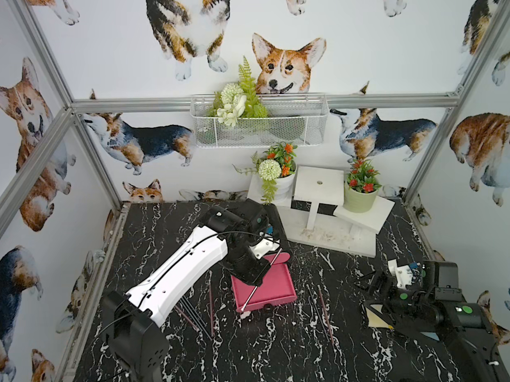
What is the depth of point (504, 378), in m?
0.46
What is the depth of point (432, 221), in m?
1.15
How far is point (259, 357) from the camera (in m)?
0.85
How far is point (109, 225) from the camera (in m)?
1.23
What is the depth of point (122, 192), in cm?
122.8
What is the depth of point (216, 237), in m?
0.54
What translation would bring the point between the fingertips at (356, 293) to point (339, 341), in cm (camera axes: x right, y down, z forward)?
-1.1, 16.2, 10.8
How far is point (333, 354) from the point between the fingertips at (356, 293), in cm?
21.2
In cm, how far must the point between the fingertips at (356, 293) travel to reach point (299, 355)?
24.8
